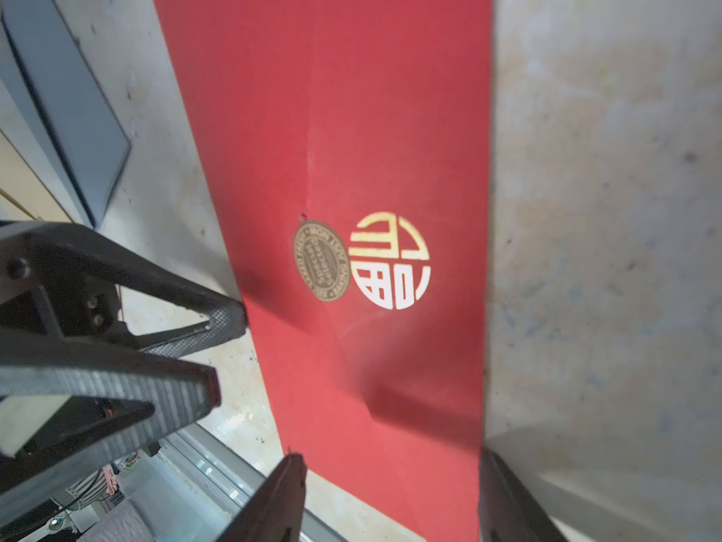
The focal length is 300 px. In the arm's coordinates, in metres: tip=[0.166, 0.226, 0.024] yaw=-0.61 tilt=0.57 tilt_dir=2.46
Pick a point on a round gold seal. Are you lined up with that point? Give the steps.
Round gold seal: at (318, 245)
Going straight down, the gripper lands at: (412, 433)
Gap right in the image ≈ -0.035 m
Gap up in the image ≈ 0.057 m
Image right, in the arm's axes = (cos(yaw), sin(yaw)) = (cos(-0.61), sin(-0.61)) = (0.820, -0.573)
Image up, in the arm's axes = (-sin(yaw), cos(yaw)) = (0.573, 0.820)
Move = gap right * image right + gap up * image up = -0.035 * (0.820, -0.573) + 0.057 * (0.573, 0.820) = (0.004, 0.067) m
Target = tip + move = (0.166, 0.226) + (0.004, 0.067) = (0.170, 0.293) m
Length of the move = sqrt(0.004^2 + 0.067^2) = 0.067 m
Lined up (within 0.02 m)? 0.067 >= 0.02, so no
